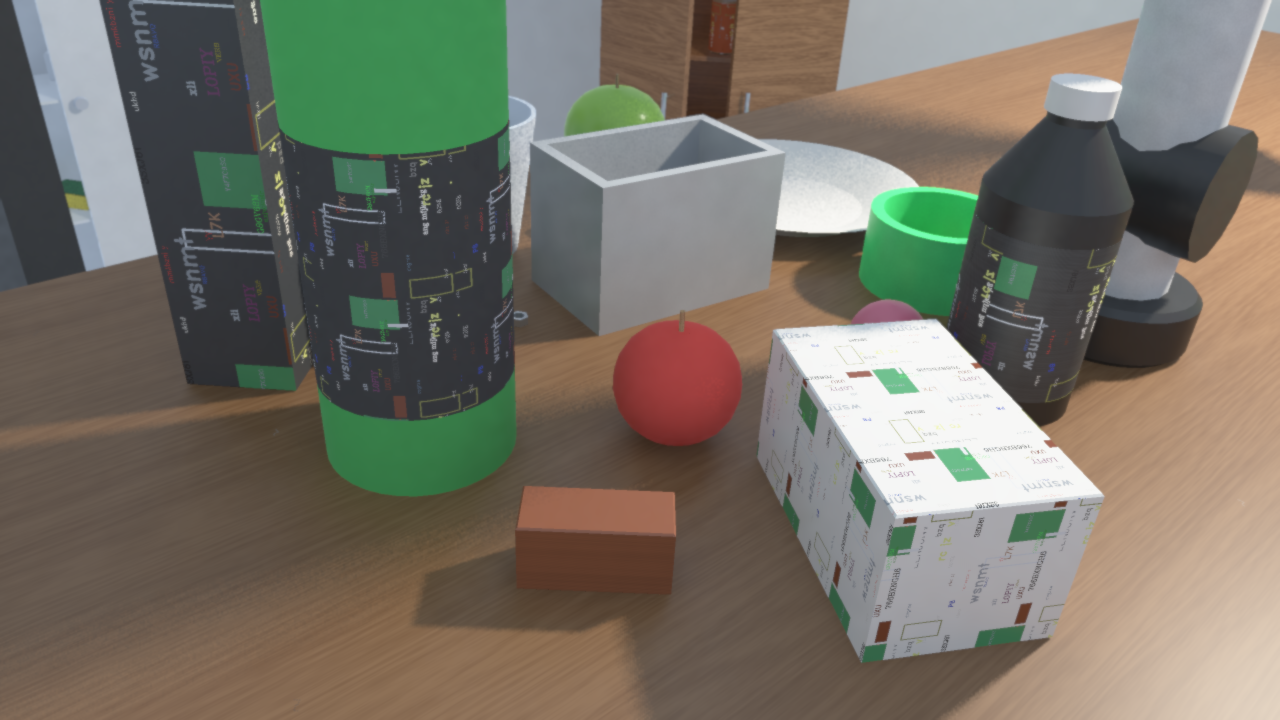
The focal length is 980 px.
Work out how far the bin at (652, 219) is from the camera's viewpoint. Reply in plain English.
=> It's about 537 mm away.
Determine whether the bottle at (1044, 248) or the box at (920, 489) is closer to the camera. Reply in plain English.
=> The closer one is the box.
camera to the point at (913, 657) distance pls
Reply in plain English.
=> Estimated at 360 mm.
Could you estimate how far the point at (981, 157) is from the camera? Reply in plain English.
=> About 856 mm.
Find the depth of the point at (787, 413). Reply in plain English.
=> It's roughly 416 mm from the lens.
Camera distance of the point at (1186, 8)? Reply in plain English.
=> Estimated at 471 mm.
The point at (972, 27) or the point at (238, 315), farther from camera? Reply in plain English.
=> The point at (972, 27), by depth.
